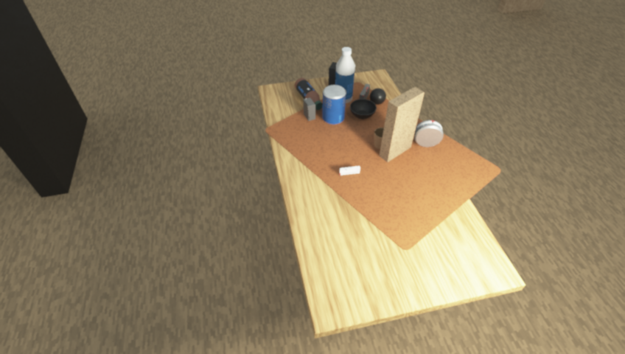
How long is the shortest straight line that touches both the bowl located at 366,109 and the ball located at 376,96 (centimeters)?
2.2 cm
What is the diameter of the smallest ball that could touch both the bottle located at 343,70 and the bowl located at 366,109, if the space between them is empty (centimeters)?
4.3 cm
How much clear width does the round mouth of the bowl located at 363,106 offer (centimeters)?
8.3 cm
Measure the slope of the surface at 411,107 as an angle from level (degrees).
90 degrees
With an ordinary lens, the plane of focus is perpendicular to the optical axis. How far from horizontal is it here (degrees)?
43 degrees
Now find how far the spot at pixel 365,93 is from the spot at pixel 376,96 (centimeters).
4.5 cm
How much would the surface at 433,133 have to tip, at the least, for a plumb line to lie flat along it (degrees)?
0 degrees
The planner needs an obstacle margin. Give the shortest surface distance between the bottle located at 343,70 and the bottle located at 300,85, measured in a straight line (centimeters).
6.0 cm
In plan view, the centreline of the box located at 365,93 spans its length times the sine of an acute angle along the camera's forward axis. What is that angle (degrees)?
67 degrees
